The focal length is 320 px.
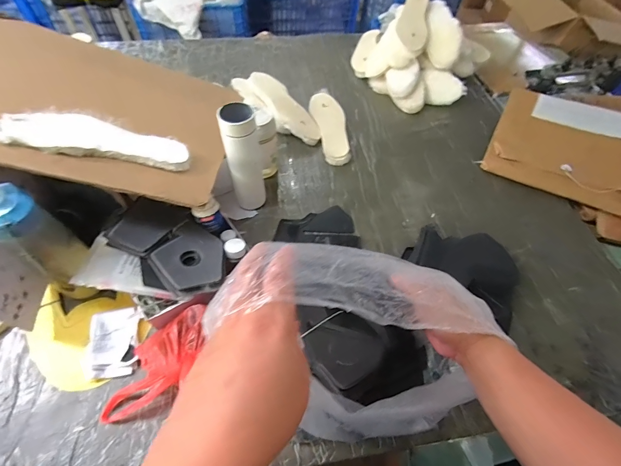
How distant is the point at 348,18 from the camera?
81.81 inches

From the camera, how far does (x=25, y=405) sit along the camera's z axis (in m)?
0.486

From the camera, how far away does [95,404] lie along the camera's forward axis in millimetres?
493

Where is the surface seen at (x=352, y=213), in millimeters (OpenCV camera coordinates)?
(94, -44, 717)

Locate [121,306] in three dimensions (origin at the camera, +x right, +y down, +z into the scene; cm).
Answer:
(-34.1, 13.2, 57.6)

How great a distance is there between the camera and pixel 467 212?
0.705 meters

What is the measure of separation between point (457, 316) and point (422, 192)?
497 millimetres

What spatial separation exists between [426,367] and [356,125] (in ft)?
2.137

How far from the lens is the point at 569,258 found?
2.148 feet

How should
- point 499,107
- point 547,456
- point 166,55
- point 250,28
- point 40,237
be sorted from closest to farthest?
point 547,456
point 40,237
point 499,107
point 166,55
point 250,28

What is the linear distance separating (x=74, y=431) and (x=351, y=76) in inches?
41.04

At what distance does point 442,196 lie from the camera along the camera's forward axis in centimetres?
74.0

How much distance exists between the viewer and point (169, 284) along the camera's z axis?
20.13 inches

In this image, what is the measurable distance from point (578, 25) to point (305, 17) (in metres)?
1.471

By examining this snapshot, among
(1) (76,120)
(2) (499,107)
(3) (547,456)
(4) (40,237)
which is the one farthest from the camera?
(2) (499,107)

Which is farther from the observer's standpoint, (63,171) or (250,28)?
(250,28)

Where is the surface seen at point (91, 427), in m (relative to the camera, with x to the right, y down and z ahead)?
(-0.325, 0.288, 0.472)

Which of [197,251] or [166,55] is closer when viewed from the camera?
[197,251]

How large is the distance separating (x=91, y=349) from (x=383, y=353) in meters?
0.465

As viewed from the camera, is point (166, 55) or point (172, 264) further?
point (166, 55)

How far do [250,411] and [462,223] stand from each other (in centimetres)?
64.9

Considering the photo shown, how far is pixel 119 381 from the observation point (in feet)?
1.684

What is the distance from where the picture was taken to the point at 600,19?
1377 mm
